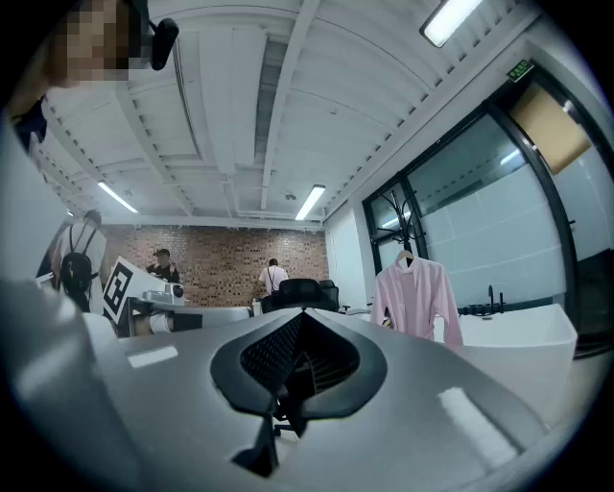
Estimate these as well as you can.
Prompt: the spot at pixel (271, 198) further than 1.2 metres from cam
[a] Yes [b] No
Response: [a] Yes

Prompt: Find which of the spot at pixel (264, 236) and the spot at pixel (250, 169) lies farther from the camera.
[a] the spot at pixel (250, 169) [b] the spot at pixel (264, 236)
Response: [b] the spot at pixel (264, 236)

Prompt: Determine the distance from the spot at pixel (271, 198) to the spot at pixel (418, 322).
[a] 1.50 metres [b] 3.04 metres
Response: [b] 3.04 metres

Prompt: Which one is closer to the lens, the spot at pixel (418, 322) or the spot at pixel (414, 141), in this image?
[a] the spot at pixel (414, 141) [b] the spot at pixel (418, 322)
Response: [b] the spot at pixel (418, 322)

